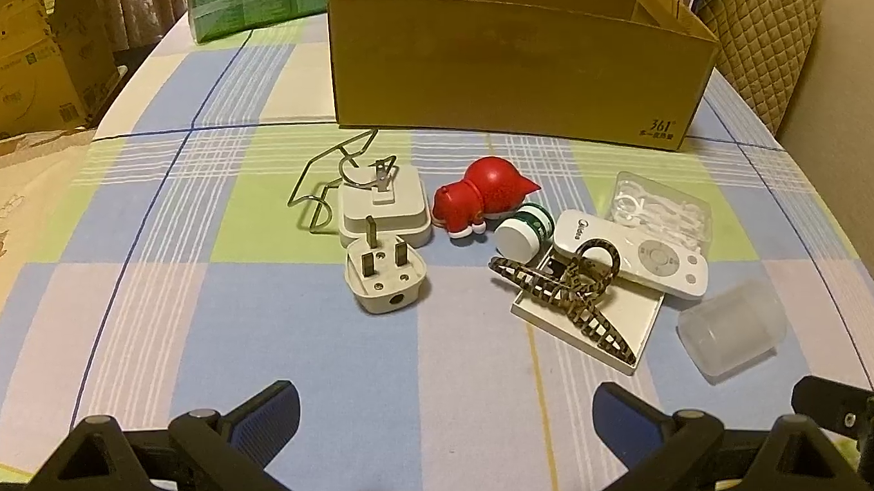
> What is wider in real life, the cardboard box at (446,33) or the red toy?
the cardboard box
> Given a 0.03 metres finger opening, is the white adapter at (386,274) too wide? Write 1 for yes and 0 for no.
1
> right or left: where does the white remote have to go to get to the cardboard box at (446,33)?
left
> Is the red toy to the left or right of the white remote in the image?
left
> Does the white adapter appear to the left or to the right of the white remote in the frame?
left
